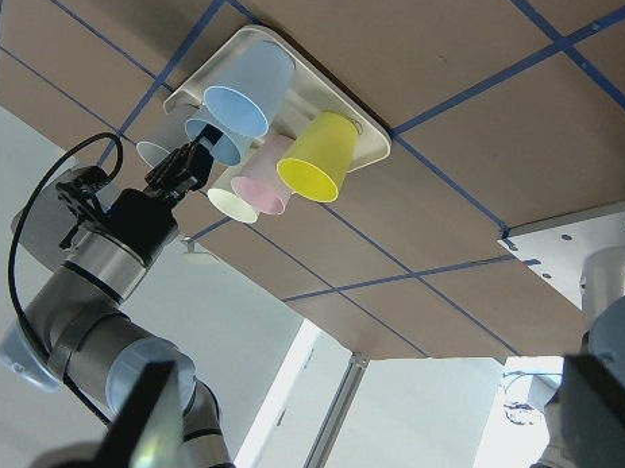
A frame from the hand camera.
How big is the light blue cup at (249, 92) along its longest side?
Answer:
104 millimetres
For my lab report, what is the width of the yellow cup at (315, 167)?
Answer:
66 millimetres
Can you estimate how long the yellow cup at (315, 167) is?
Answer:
101 millimetres
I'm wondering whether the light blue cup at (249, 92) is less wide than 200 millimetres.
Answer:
yes
